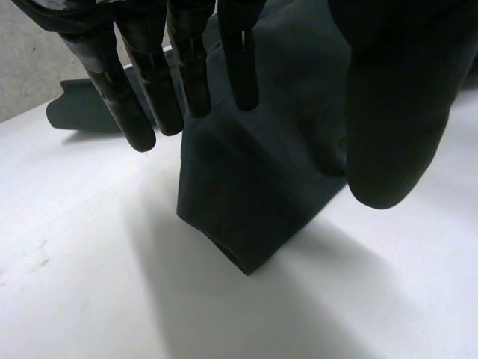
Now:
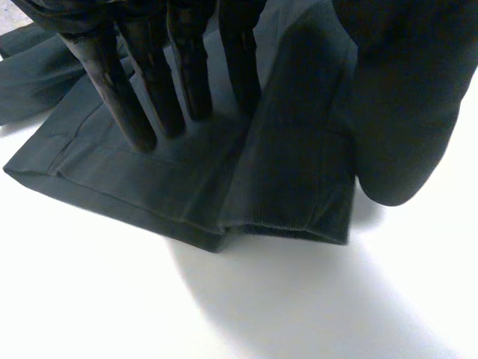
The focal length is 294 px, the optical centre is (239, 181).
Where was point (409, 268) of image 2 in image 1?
out of view
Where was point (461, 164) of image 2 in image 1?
out of view
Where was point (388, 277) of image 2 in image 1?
out of view
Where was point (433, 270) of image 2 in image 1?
out of view
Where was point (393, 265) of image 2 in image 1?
out of view
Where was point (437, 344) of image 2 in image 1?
out of view
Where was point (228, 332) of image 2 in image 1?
out of view
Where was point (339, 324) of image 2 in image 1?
out of view
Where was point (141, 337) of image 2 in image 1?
out of view
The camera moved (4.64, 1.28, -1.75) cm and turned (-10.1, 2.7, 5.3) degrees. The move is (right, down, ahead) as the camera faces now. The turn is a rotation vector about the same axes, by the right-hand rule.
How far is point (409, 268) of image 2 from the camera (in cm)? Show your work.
In image 1: out of view, so can't triangulate
Depth ~ 15.3 cm
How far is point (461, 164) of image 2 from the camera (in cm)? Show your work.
In image 1: out of view, so can't triangulate
Depth ~ 17.9 cm
